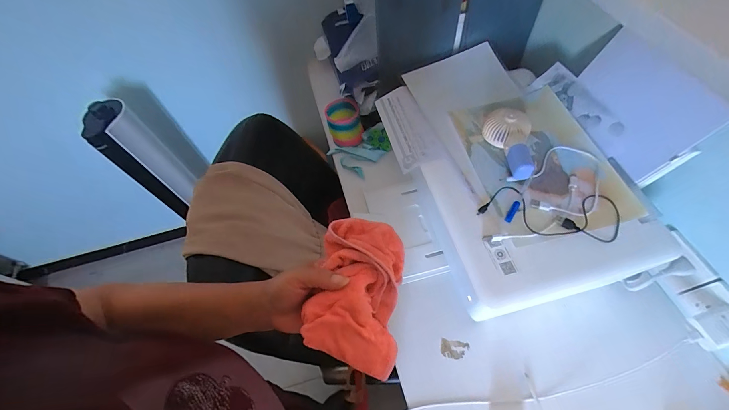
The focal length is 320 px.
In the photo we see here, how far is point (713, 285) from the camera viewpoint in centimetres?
48.5

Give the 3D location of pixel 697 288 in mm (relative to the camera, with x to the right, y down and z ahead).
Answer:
(530, 133, 504)

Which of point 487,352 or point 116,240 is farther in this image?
point 116,240

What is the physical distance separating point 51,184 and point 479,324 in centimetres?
167.7

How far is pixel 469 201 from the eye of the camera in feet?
1.685

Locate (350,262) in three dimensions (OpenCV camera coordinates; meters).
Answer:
(-0.014, 0.060, 0.332)

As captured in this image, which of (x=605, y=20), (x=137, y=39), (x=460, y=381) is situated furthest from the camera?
(x=137, y=39)

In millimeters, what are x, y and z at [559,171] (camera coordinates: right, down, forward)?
(328, -56, 533)

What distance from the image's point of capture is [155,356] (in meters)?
0.249

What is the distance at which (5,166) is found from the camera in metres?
1.198

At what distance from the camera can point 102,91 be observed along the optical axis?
1004 mm

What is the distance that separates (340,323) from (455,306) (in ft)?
1.142

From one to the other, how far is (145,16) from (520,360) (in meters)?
1.114

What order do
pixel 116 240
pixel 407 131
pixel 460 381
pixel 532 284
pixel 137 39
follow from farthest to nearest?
pixel 116 240 > pixel 137 39 > pixel 407 131 > pixel 460 381 > pixel 532 284

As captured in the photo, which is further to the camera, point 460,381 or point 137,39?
point 137,39

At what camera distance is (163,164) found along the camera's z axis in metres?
1.096

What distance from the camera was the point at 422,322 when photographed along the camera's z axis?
1.886 ft

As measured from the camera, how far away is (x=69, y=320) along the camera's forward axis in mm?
245

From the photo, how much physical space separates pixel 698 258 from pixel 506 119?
1.207 ft

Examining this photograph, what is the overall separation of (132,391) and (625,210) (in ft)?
2.072

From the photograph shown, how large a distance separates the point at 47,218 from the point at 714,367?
6.912ft

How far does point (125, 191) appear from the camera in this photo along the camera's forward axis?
1340mm

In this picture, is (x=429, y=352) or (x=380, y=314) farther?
(x=429, y=352)
